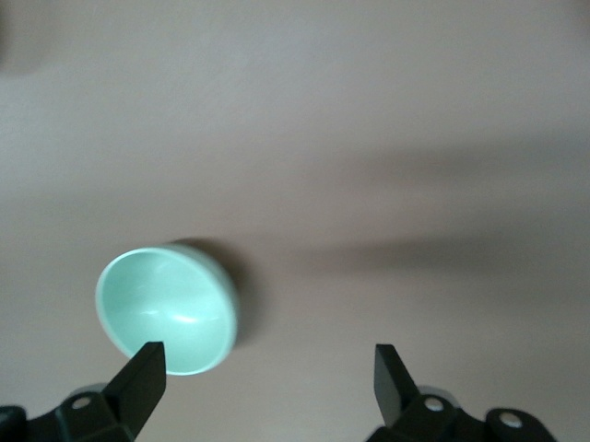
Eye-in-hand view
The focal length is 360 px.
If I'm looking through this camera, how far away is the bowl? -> 0.365 m
